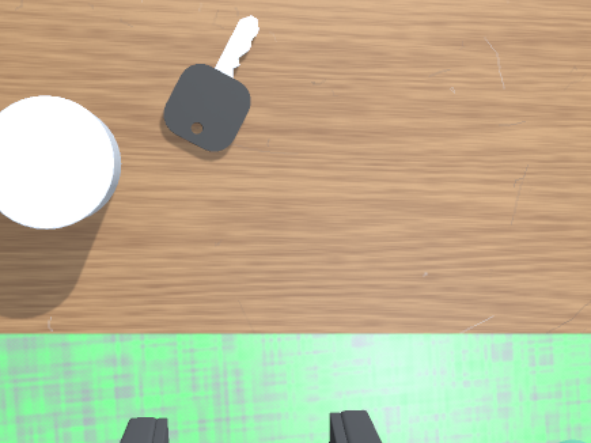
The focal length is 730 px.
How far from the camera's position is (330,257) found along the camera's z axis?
257mm

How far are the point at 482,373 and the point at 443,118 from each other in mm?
93

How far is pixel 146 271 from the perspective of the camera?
247 mm

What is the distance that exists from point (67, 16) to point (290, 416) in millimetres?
157

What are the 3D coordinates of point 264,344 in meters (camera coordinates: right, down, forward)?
(-0.011, 0.043, 0.256)

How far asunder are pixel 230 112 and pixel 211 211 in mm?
35

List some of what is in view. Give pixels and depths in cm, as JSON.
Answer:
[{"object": "key", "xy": [212, 95], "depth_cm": 24.4}, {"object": "cylinder", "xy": [48, 162], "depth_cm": 21.0}]

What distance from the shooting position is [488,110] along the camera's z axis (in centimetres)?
26.4

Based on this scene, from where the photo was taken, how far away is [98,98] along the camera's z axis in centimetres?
24.1

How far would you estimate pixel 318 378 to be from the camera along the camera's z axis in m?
0.260

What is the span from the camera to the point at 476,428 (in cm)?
27.1

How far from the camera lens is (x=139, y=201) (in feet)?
0.804

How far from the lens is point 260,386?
0.841ft

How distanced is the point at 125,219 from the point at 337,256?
0.075 meters

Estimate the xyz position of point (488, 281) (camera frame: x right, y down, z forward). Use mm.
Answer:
(69, 22, 268)
